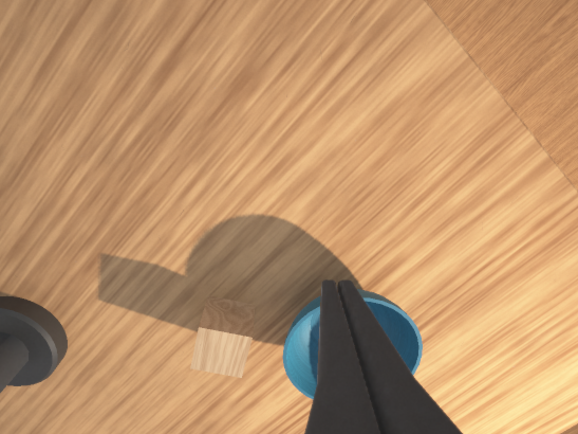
Q: lateral offset of the cube from the end effector's fingertips.
[A] right by 2.5 in
[B] left by 2.5 in
-> B
Where does the spot at (32, 165) sit, left or right, with respect to the gripper?
[A] right
[B] left
-> B
For alignment with the spot at (492, 296), what lateral step should the arm take?
[A] left by 6.8 in
[B] right by 6.8 in
-> B
How far are you from the spot at (577, 277)? Measure from the fingertips.
[A] 12.1 in
[B] 30.8 in
[C] 19.3 in
[D] 7.5 in
-> A
Tell me the distance from the viewpoint to the cube.
[A] 11.1 in
[B] 22.0 in
-> A
